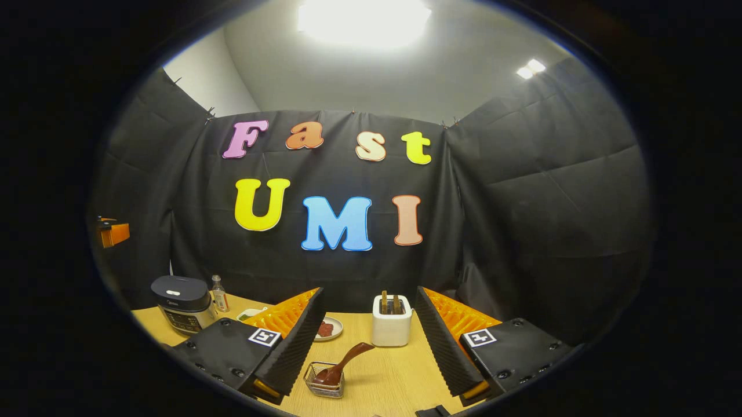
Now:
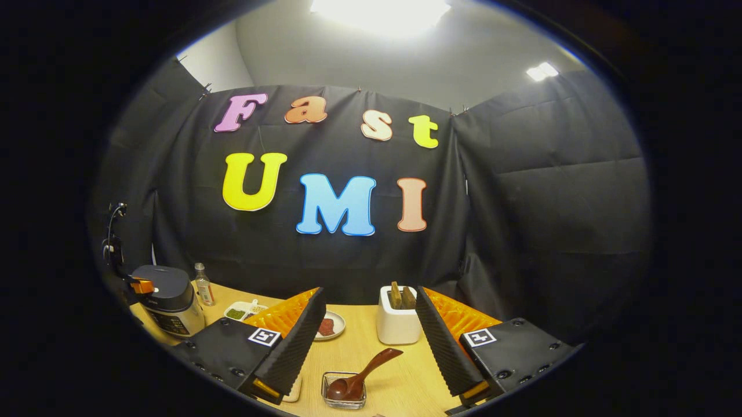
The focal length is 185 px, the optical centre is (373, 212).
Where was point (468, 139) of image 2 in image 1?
[459, 151]
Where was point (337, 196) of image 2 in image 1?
[336, 216]
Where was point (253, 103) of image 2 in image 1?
[255, 130]
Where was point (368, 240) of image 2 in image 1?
[367, 255]
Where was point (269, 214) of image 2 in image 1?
[277, 233]
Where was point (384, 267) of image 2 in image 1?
[383, 278]
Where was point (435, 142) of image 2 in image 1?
[427, 158]
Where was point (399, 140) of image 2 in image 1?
[392, 159]
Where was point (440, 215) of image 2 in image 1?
[436, 228]
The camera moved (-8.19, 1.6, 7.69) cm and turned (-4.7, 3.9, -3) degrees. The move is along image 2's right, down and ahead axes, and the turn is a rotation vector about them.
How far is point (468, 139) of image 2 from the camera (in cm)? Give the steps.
Match in image 1: (459, 151)
Lens distortion: too large to triangulate
Estimated depth ≈ 96.8 cm
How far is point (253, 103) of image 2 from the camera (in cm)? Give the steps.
Match in image 1: (255, 130)
Lens distortion: too large to triangulate
Estimated depth ≈ 73.4 cm
